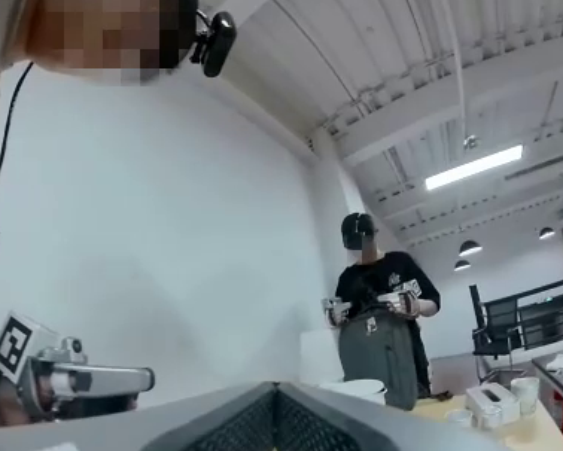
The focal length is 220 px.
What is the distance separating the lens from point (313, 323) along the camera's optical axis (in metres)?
1.238

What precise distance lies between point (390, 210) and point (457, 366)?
9.646 feet

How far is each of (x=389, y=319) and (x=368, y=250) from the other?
0.397 m

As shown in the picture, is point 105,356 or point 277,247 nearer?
point 105,356

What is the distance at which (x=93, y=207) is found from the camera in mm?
588

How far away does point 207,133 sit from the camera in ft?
3.868

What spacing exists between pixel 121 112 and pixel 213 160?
47.8cm

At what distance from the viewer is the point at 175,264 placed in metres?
0.739

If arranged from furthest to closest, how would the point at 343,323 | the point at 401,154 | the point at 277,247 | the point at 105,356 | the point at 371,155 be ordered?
1. the point at 401,154
2. the point at 371,155
3. the point at 277,247
4. the point at 343,323
5. the point at 105,356

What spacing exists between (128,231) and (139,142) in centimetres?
39.9

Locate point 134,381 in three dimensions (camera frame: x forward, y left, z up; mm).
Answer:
(150, 137, -137)

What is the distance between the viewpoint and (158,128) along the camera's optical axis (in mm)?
925

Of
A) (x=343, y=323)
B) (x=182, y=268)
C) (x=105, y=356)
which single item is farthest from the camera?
(x=343, y=323)

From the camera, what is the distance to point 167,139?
942 millimetres

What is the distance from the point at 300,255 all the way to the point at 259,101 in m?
1.180

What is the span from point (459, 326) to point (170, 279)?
5.943 metres

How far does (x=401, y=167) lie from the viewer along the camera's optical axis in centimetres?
300.7

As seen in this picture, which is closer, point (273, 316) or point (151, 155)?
point (151, 155)

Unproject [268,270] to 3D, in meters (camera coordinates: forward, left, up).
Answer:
(1.119, 0.064, -0.224)

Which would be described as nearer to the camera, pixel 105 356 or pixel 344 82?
pixel 105 356

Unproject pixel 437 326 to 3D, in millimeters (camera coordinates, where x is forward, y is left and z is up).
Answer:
(4311, -3713, -2213)

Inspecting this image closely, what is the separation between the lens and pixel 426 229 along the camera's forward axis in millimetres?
4706

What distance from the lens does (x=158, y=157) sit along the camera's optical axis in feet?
2.847
